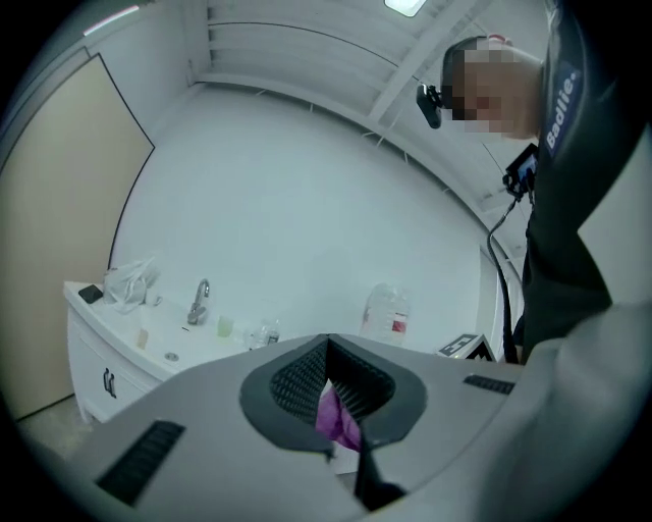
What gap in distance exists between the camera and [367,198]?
121.3cm

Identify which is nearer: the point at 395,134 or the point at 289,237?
the point at 289,237

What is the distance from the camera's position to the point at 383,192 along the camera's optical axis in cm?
127.5

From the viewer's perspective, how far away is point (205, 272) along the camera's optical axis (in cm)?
79.8

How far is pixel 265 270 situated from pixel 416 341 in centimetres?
130.7

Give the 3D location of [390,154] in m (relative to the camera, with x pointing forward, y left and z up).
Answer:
(1.401, -0.696, 1.161)

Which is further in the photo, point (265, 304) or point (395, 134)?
point (395, 134)

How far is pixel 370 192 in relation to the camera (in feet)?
4.04

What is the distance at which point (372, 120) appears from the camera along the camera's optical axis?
1.17m

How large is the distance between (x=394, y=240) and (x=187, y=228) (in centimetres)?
154.2

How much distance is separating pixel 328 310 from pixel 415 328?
78.9 cm

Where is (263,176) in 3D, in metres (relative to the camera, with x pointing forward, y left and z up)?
(1.007, 0.466, 0.625)

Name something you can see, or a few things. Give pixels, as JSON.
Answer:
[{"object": "purple cloth", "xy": [333, 419]}, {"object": "sink cabinet", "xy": [102, 376]}]

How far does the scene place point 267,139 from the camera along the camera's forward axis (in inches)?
41.95

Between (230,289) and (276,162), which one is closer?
(230,289)

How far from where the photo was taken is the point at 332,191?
1135mm

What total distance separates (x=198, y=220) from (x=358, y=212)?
1156 millimetres

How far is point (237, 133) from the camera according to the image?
3.283 ft
